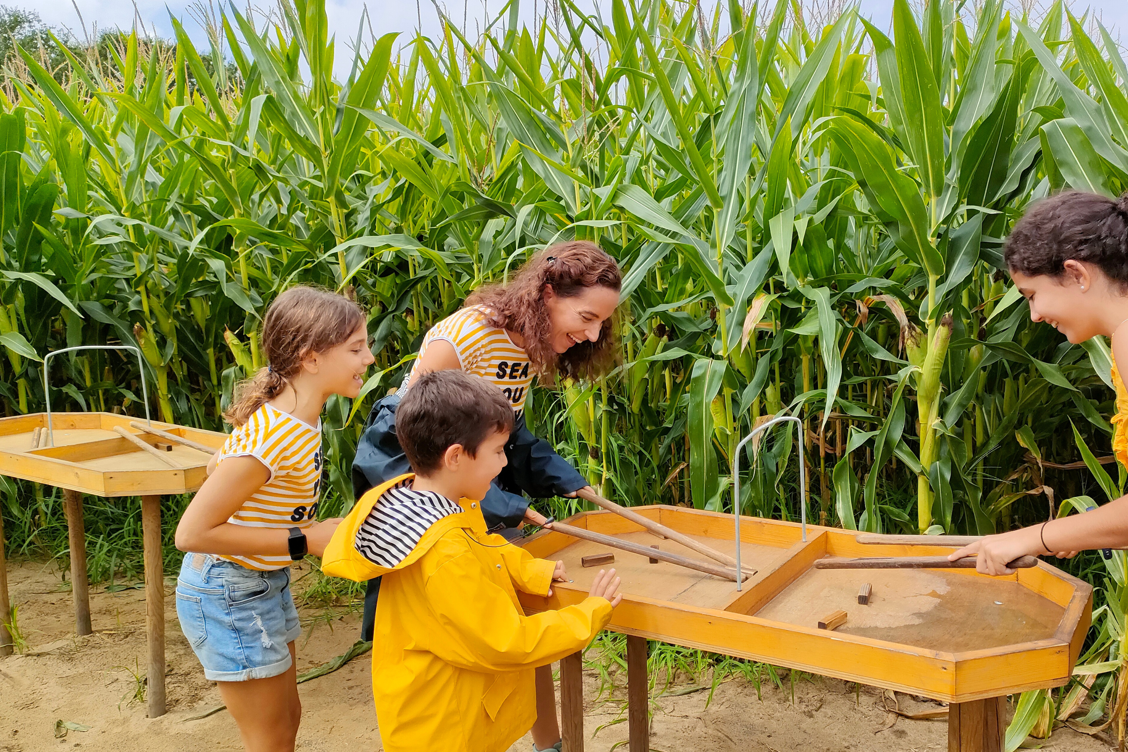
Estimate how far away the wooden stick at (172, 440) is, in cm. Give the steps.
Edge pixels: (130, 422), (214, 453)
Physical size ≈ 34.2 cm
Size in pixels = √((214 - 130)² + (453 - 422)²) = 90 px
Focal length ≈ 910 px
Depth = focal length × physical size / size in pixels = 910 × 34.2 / 90 = 345.8 cm
